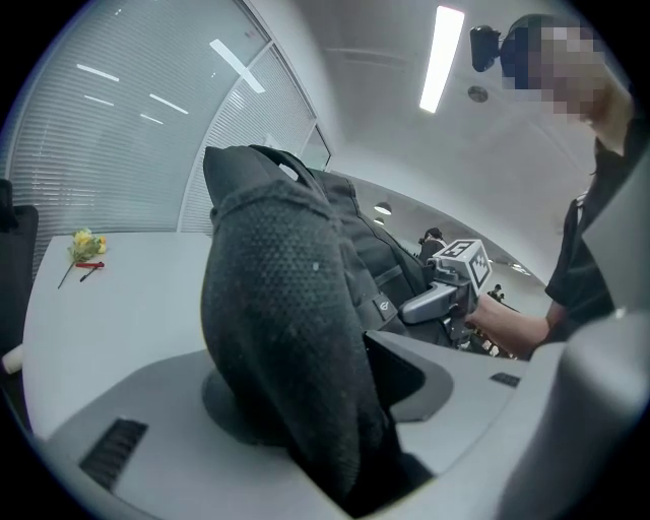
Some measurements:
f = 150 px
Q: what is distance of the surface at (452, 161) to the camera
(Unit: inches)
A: 81.7 in
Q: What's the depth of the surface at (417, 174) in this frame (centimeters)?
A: 228.3 cm
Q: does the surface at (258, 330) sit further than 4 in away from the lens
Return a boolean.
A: False
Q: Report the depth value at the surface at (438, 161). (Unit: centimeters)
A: 215.7 cm
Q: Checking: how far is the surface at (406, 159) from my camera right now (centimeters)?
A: 230.8 cm
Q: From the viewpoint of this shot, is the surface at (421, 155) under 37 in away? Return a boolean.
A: False
